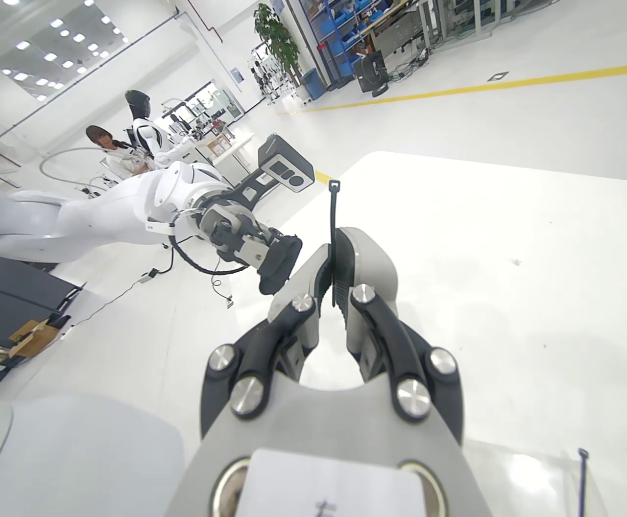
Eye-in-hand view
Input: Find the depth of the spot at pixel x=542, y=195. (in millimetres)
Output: Approximately 330 millimetres.
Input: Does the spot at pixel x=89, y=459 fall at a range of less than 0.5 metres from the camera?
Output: Yes.
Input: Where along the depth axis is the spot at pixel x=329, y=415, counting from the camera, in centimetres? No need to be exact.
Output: Approximately 5 centimetres.
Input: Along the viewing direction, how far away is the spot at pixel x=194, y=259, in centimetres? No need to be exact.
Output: Approximately 253 centimetres.
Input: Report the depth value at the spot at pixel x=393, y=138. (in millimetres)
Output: Approximately 2116 millimetres.
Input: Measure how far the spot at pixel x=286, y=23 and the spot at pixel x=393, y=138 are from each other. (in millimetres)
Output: Approximately 3739 millimetres.
